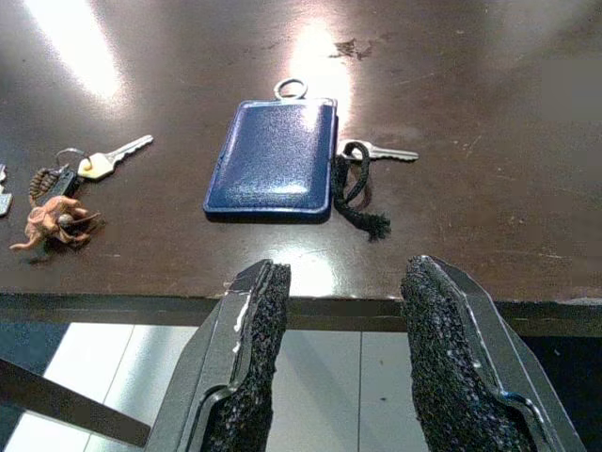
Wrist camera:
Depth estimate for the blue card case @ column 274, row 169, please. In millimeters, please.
Close to 221 millimeters.
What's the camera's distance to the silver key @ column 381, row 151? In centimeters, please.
I'd estimate 23.5 centimeters.
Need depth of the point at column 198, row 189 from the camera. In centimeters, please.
Depth: 22.9 centimeters.
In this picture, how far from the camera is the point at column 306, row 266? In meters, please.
Somewhere near 0.190 meters.
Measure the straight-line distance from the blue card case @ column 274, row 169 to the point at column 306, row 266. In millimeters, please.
64 millimeters or so.
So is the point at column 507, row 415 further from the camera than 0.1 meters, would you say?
no
